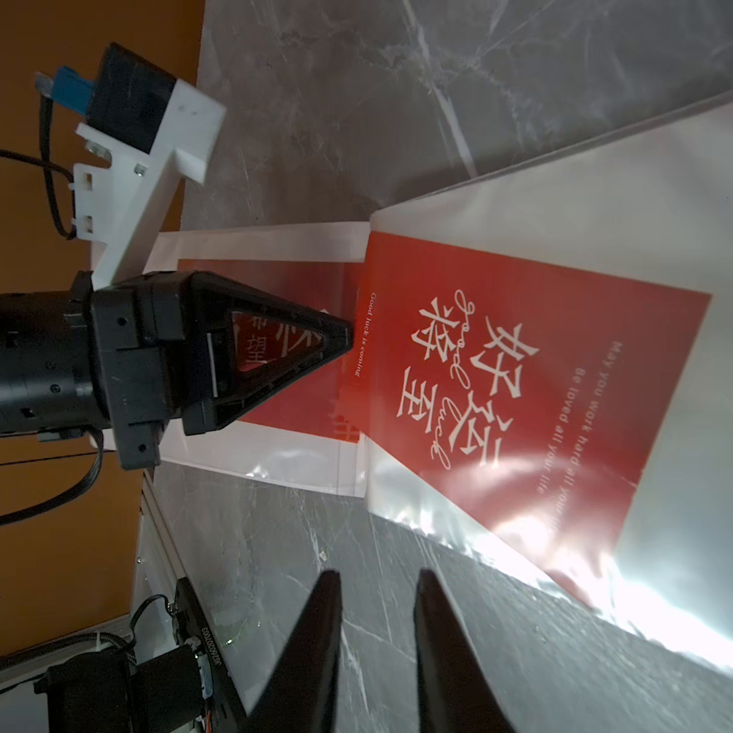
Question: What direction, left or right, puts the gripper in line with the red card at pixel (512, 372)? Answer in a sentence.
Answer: Relative to the gripper, the red card at pixel (512, 372) is on the right.

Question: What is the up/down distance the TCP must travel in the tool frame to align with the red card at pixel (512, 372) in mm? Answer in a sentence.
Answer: The up/down move of the end effector in its own frame that lines it up with the red card at pixel (512, 372) is 13mm up.

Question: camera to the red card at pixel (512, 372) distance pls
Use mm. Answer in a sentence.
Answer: The photo places the red card at pixel (512, 372) at a depth of 157mm.

